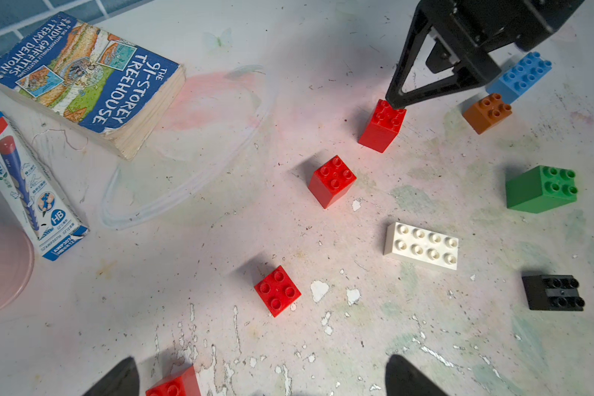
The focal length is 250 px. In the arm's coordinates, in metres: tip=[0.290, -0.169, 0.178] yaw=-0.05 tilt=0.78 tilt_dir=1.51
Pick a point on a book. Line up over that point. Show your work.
Book: pixel (75, 72)
Spot straight below the gripper: (261, 323)
Error right in the image ~ -0.225 m
Error up in the image ~ 0.271 m
Image right, in the arm's axes = (cos(yaw), sin(yaw)) = (cos(-0.05), sin(-0.05)) = (0.999, -0.050)
Image up, in the arm's axes = (-sin(yaw), cos(yaw)) = (0.050, 0.999)
Move = error right * image right + error up * image up = -0.225 * (0.999, -0.050) + 0.271 * (0.050, 0.999) = (-0.211, 0.282) m
New position = tip + move = (0.290, -0.169) + (-0.211, 0.282) = (0.079, 0.113) m
Length of the move = sqrt((-0.211)**2 + 0.282**2) = 0.352 m
Lined up to begin with (within 0.02 m)? 0.352 >= 0.02, so no
